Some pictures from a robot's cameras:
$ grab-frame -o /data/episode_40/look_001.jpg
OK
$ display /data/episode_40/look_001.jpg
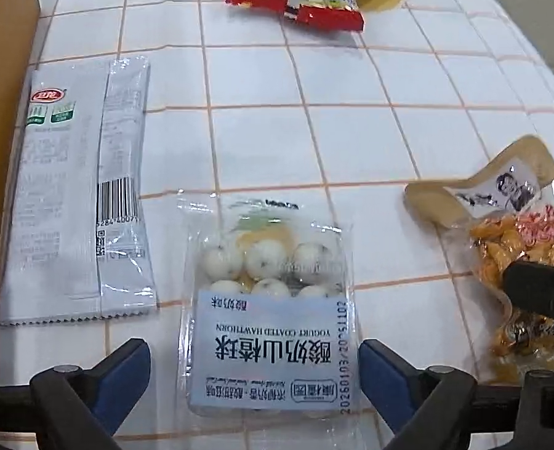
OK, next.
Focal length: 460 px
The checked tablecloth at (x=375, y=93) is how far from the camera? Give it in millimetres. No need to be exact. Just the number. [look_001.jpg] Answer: 239
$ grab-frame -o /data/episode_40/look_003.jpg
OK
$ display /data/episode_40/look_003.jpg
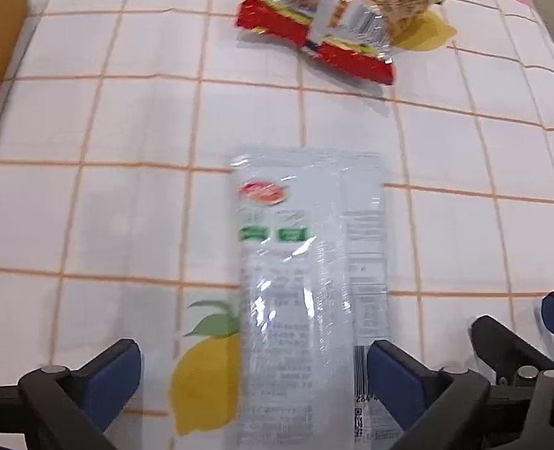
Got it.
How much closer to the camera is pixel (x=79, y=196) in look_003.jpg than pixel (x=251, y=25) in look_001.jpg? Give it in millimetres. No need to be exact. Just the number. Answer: 79
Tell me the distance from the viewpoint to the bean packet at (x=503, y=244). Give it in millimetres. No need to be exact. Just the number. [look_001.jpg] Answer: 175
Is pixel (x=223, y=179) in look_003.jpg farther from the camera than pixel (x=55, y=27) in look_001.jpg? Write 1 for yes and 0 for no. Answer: 0
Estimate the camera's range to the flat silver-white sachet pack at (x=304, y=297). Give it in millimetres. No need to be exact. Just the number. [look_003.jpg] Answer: 175
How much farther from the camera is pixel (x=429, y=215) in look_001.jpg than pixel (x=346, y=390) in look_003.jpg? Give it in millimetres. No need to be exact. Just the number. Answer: 34
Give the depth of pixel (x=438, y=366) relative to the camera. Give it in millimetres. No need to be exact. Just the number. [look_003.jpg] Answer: 171
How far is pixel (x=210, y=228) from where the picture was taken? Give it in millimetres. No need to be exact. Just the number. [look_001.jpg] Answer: 183
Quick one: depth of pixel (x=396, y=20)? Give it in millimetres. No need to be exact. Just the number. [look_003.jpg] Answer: 208
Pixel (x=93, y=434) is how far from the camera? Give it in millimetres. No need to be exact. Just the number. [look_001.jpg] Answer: 69
